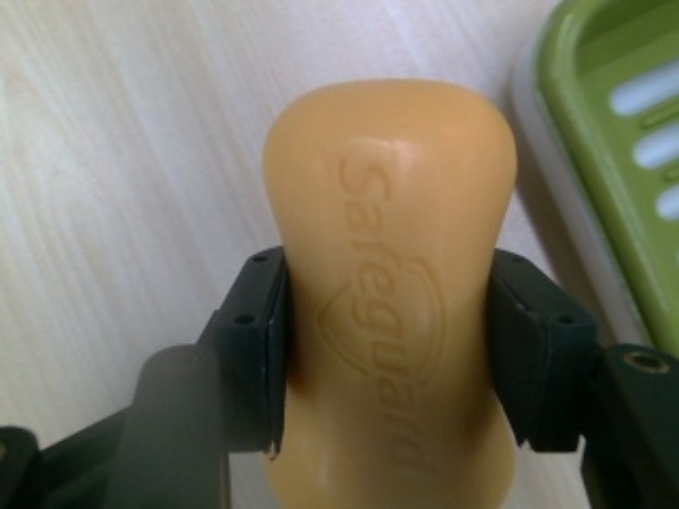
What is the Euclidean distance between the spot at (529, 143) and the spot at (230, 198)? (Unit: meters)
roughly 0.101 m
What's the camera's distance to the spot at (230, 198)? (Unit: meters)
The spot at (230, 198) sits about 0.159 m away.
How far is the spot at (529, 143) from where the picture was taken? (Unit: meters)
Roughly 0.148 m from the viewpoint.
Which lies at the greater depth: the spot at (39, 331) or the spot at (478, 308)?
The spot at (39, 331) is further.
